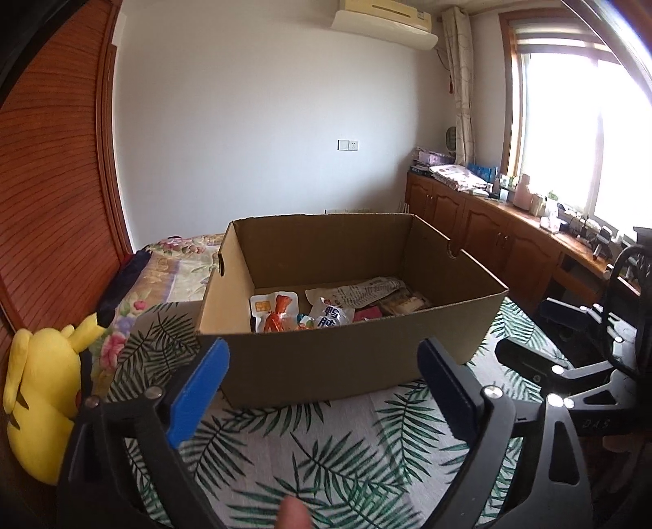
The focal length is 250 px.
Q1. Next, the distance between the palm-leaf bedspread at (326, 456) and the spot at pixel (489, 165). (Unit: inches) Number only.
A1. 83.7

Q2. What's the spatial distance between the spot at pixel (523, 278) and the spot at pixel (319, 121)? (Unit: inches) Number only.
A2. 69.4

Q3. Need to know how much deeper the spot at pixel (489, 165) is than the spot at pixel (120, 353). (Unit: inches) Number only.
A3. 50.2

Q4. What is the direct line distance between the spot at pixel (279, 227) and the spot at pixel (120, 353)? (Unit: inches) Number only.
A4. 12.4

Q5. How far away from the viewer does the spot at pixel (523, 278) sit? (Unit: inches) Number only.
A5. 41.9

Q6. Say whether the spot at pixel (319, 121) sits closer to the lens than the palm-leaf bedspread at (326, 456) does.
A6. No

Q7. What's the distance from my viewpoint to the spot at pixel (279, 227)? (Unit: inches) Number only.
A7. 14.6

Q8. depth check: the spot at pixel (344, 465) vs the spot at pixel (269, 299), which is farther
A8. spot at pixel (269, 299)

